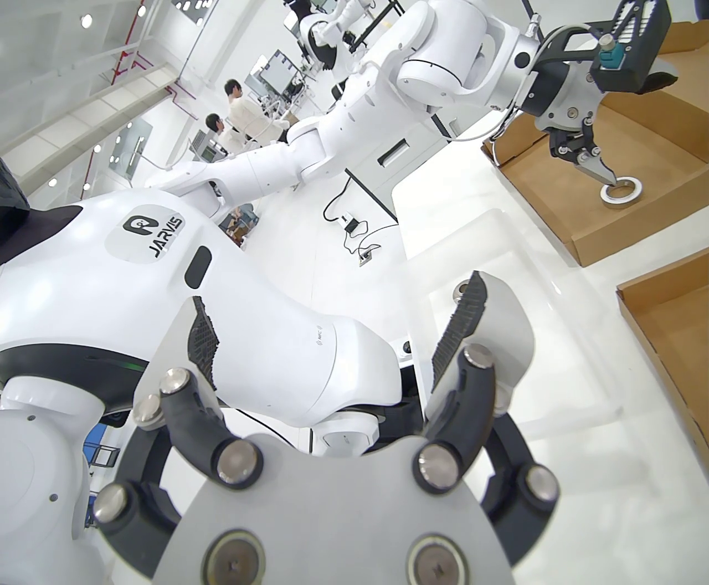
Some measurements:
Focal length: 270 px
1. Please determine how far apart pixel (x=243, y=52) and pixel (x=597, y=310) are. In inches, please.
About 248.4 inches
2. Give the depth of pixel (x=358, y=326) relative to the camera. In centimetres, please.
About 55.2 centimetres
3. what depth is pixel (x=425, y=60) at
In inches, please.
About 10.6 inches
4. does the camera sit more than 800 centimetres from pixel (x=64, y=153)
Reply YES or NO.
NO
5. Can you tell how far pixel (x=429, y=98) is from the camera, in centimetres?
About 30.5 centimetres
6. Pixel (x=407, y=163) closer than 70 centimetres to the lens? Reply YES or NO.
NO
